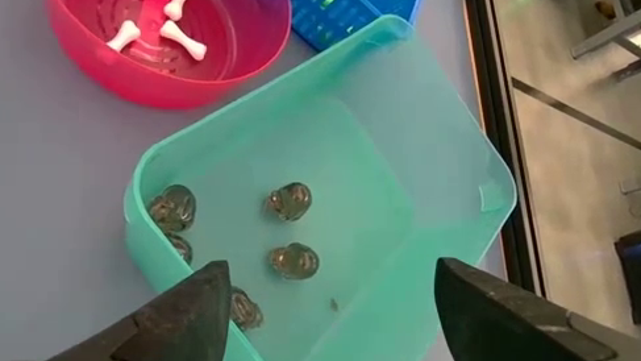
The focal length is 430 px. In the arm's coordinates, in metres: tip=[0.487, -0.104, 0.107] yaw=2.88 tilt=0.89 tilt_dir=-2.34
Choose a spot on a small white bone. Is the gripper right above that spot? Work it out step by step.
Small white bone: pixel (171, 32)
Spot straight below the gripper: (192, 329)
Offset right in the image ≈ -0.030 m
Offset up in the image ≈ 0.146 m
Image right, in the arm's axes = (cos(yaw), sin(yaw)) = (cos(2.88), sin(2.88)) = (-0.966, 0.259)
Image up, in the arm's axes = (-sin(yaw), cos(yaw)) = (-0.259, -0.966)
Move = offset right × image right + offset up × image up = -0.030 × (-0.966, 0.259) + 0.146 × (-0.259, -0.966) = (-0.009, -0.149) m
Target = tip + move = (0.487, -0.104) + (-0.009, -0.149) = (0.478, -0.253) m
Length of the move = √((-0.009)² + (-0.149)²) = 0.149 m
Lined up (within 0.02 m)? 0.149 ≥ 0.02, so no
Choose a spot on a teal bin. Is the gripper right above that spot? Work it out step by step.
Teal bin: pixel (358, 127)
Spot straight below the gripper: (192, 329)
Offset right in the image ≈ 0.099 m
Offset up in the image ≈ 0.136 m
Image right, in the arm's axes = (cos(yaw), sin(yaw)) = (cos(2.88), sin(2.88)) = (-0.966, 0.259)
Image up, in the arm's axes = (-sin(yaw), cos(yaw)) = (-0.259, -0.966)
Move = offset right × image right + offset up × image up = 0.099 × (-0.966, 0.259) + 0.136 × (-0.259, -0.966) = (-0.131, -0.106) m
Target = tip + move = (0.487, -0.104) + (-0.131, -0.106) = (0.356, -0.210) m
Length of the move = √((-0.131)² + (-0.106)²) = 0.169 m
Lined up (within 0.02 m)? 0.169 ≥ 0.02, so no
